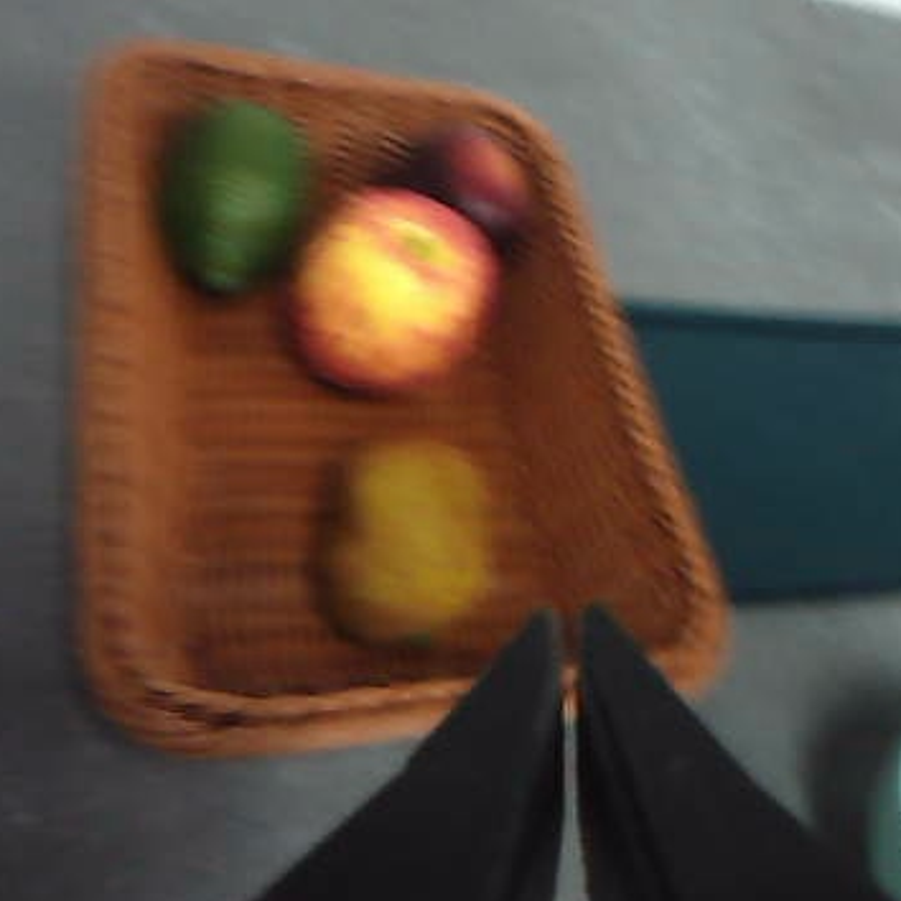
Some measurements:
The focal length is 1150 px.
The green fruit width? 54 mm.
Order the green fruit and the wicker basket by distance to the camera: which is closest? The wicker basket.
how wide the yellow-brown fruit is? 51 mm.
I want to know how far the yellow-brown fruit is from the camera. 360 mm.
